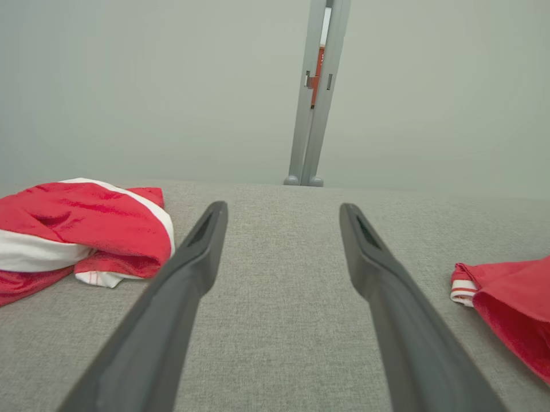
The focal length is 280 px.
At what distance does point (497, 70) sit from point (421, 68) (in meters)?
0.20

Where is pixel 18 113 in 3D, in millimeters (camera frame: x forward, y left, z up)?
(591, 577, 208)

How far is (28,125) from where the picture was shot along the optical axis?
0.61 metres

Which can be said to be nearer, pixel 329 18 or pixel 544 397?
pixel 544 397

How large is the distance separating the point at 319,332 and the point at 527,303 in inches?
5.95

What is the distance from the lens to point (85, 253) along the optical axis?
0.22 meters

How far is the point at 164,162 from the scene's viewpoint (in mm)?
688

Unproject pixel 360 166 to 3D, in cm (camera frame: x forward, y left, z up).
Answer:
(75.2, -22.9, 10.6)

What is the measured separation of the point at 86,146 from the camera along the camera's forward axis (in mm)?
646

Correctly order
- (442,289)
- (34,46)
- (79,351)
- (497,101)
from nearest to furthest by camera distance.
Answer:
1. (79,351)
2. (442,289)
3. (34,46)
4. (497,101)

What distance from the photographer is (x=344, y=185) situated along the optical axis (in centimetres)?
77.4

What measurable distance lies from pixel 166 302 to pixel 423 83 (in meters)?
0.76

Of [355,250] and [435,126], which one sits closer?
[355,250]

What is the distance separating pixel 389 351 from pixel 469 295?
0.22m

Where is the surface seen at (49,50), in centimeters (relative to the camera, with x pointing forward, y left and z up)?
(53.5, 46.1, 32.0)

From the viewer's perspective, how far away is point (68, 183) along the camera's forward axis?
28.6 cm

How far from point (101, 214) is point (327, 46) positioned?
0.57m

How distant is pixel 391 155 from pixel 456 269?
534 mm

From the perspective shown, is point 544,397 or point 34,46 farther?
point 34,46

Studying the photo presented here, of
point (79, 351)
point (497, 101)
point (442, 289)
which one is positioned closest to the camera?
point (79, 351)

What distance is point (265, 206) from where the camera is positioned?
0.35m

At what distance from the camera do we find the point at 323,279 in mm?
252

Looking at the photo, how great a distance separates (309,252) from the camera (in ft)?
0.92
